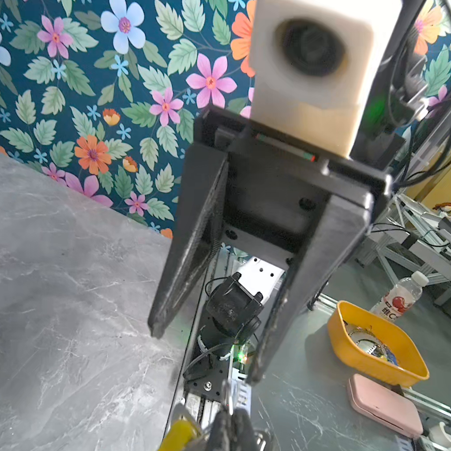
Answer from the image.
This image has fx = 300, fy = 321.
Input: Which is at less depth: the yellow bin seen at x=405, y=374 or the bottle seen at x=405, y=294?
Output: yellow bin
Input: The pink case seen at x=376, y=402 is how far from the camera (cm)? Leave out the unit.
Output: 60.4
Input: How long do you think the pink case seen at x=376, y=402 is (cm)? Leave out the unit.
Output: 17.2
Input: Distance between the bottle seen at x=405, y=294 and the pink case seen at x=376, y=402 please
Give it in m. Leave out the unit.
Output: 0.332
